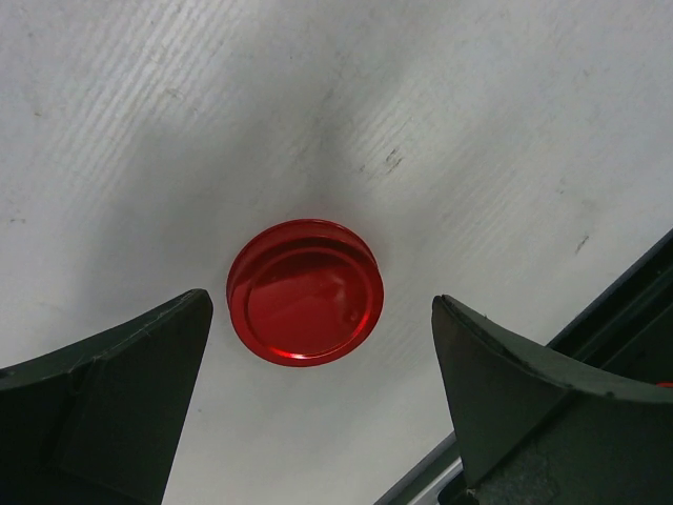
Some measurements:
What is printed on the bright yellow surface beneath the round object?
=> The surface is not yellow; it is whitish-grey with scuff marks and no visible print.
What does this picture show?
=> A shiny red round object, like a lid, sits on a scuffed whitish surface between two dark gripper jaws, with part of a dark object at the lower right.
I want the one farther from the camera, the surface at (220,64) or the red lid at (305,293).
=> The red lid at (305,293)
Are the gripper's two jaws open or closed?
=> Open, with a gap between them
